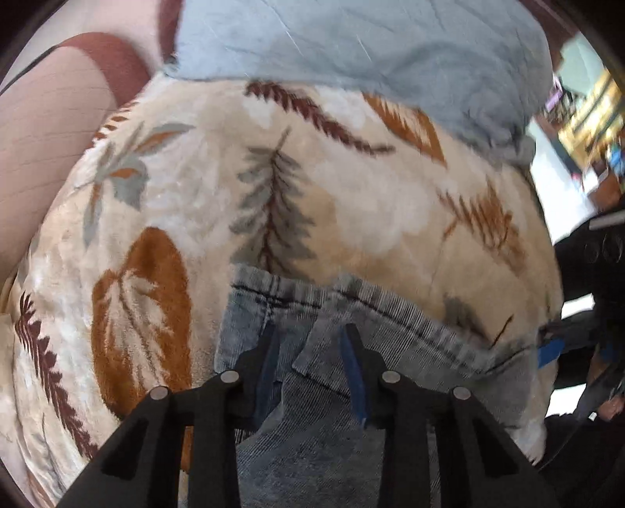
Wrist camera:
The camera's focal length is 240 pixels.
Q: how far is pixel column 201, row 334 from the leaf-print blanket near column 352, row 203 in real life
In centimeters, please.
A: 13.4 cm
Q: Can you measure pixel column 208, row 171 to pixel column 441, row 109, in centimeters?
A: 32.5 cm
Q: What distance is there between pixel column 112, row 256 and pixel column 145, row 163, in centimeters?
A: 10.1 cm
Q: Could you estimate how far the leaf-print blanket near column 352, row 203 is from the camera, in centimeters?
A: 16.7 cm
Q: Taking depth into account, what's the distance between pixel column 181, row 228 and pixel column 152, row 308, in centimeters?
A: 6.1 cm
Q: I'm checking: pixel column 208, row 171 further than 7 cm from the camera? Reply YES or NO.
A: YES
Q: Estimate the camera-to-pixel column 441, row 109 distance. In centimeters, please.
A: 25.2 cm
